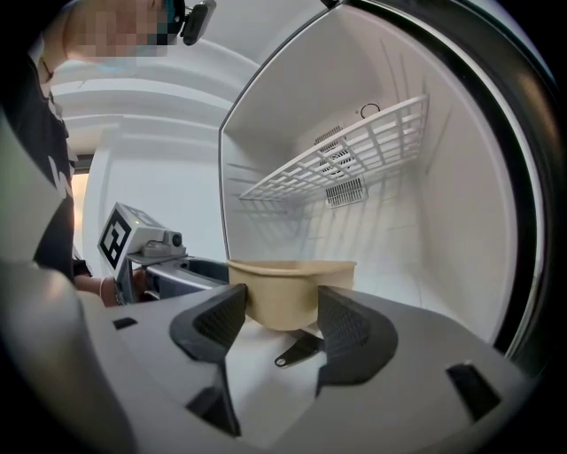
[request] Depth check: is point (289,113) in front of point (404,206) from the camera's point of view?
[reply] No
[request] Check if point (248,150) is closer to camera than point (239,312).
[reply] No
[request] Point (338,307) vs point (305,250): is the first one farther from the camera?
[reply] No
